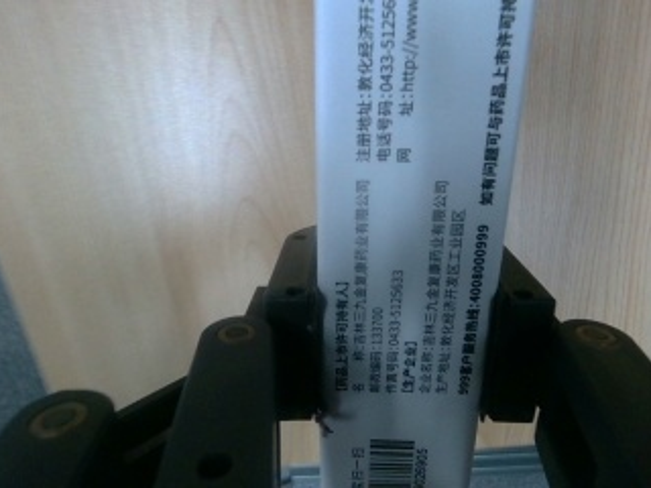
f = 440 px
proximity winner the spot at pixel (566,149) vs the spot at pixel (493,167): spot at pixel (493,167)
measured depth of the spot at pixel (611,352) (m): 0.065
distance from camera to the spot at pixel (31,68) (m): 0.190
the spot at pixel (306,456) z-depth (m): 0.267
